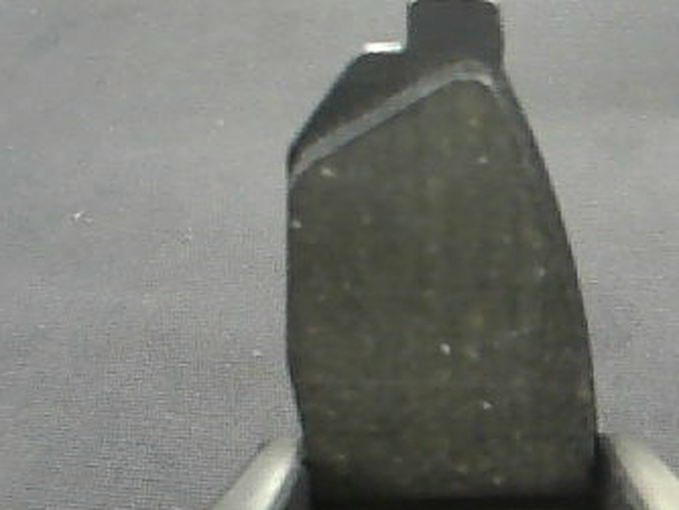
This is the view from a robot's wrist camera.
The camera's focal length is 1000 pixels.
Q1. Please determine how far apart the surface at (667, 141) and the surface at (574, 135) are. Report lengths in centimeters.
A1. Best guess: 5.9 centimeters.

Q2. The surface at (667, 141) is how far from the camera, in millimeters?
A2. Depth: 618 millimeters.

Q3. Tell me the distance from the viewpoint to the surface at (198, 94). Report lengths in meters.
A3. That's 0.742 meters.

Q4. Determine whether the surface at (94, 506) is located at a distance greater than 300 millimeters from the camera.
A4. yes

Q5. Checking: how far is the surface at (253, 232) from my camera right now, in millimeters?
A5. Maybe 598 millimeters.

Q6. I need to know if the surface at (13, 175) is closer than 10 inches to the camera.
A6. no

